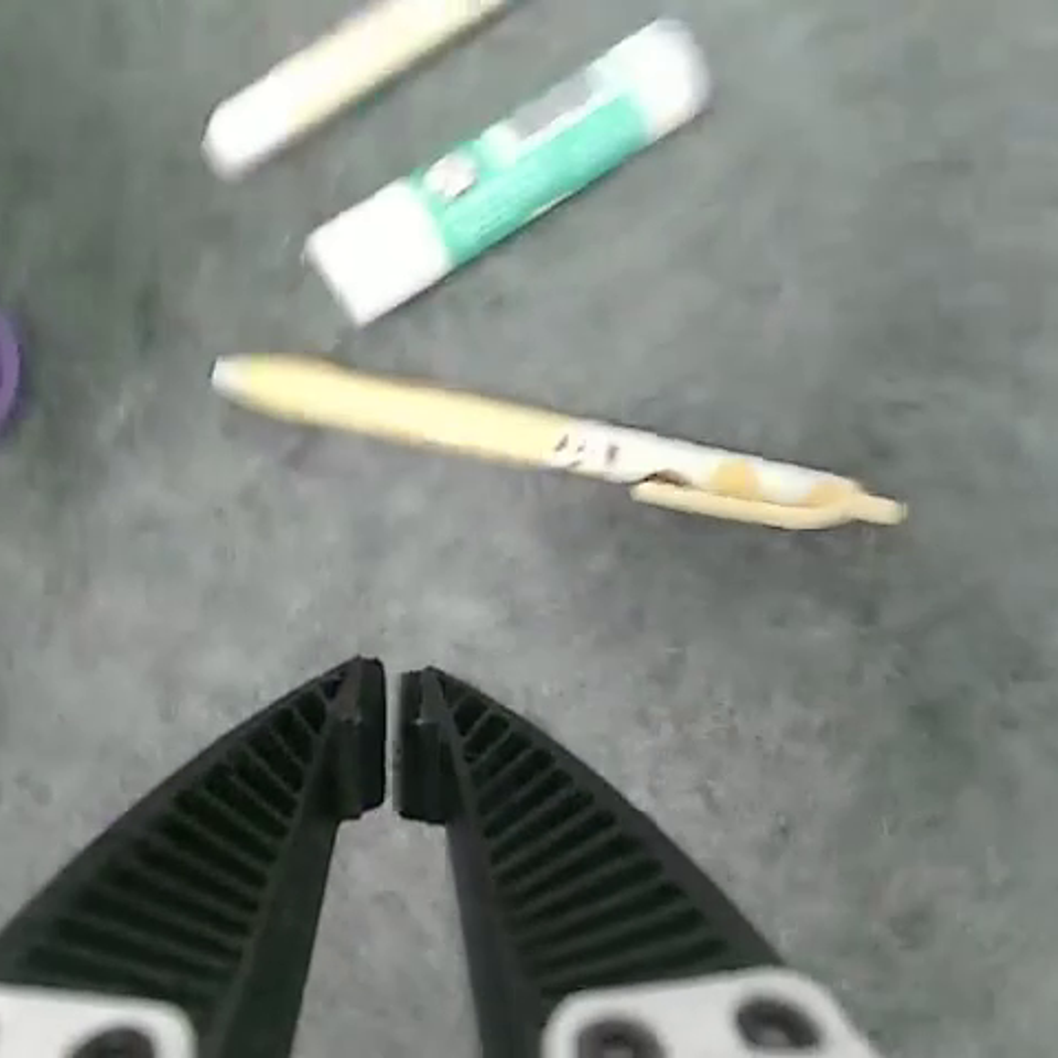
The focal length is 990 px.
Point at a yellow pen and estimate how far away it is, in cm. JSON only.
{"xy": [534, 437], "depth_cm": 21.2}
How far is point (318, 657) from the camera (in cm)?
21.2
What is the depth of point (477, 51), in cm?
21.9
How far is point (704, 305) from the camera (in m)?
0.23
